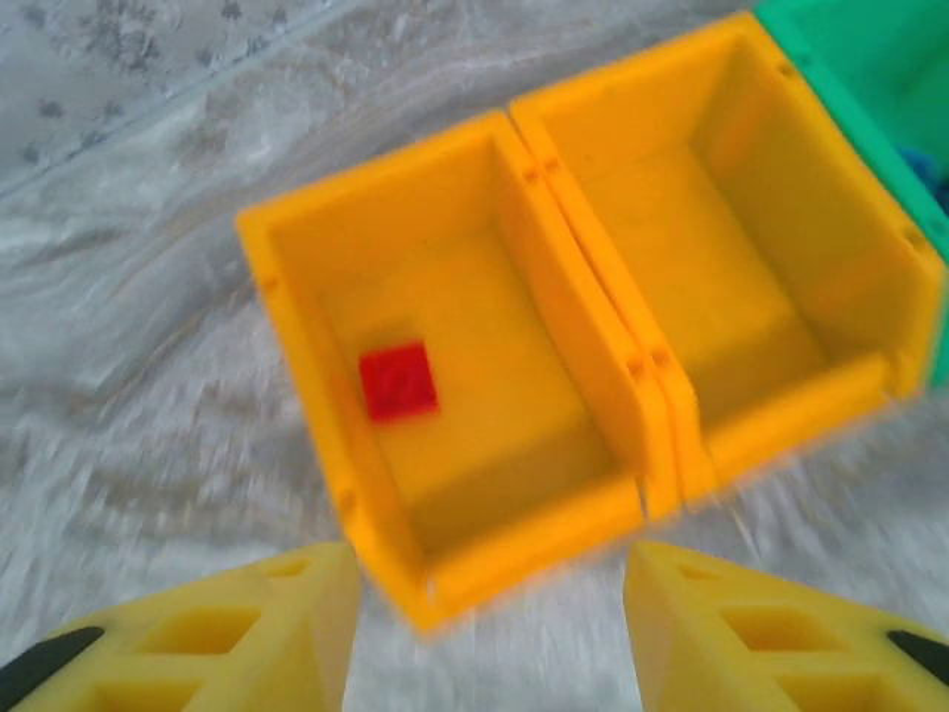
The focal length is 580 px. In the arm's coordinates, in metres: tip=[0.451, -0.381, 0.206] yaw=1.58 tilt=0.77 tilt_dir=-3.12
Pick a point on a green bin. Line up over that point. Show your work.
Green bin: at (877, 89)
Spot straight below the gripper: (495, 560)
Offset right in the image ≈ 0.220 m
Offset up in the image ≈ 0.251 m
Image right, in the arm's axes = (cos(yaw), sin(yaw)) = (cos(1.58), sin(1.58)) = (-0.009, 1.000)
Image up, in the arm's axes = (-sin(yaw), cos(yaw)) = (-1.000, -0.009)
Move = offset right × image right + offset up × image up = 0.220 × (-0.009, 1.000) + 0.251 × (-1.000, -0.009) = (-0.253, 0.218) m
Target = tip + move = (0.451, -0.381) + (-0.253, 0.218) = (0.198, -0.163) m
Length of the move = √((-0.253)² + 0.218²) = 0.334 m
Lined up to begin with (within 0.02 m)? 0.334 ≥ 0.02, so no
